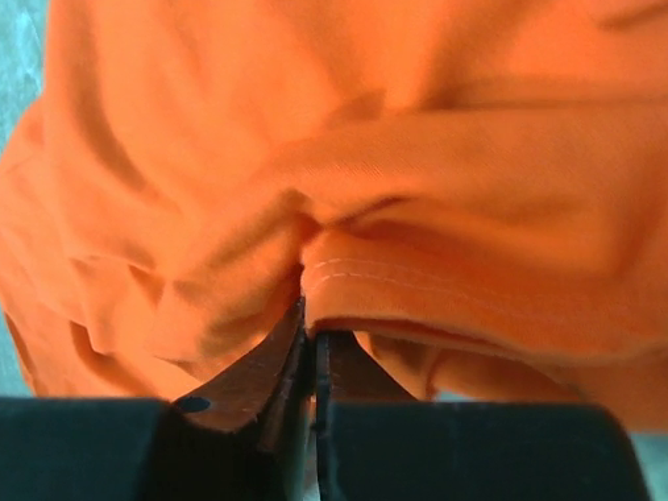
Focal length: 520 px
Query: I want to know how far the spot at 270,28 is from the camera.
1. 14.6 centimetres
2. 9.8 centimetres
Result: 1
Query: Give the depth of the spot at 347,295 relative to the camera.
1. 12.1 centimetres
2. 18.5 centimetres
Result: 1
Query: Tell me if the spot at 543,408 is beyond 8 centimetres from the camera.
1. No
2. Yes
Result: 1
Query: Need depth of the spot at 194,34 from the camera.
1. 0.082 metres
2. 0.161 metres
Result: 2
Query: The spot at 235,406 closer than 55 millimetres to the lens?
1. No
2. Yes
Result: 1
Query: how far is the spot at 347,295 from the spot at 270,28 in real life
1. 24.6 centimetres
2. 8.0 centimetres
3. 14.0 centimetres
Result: 2
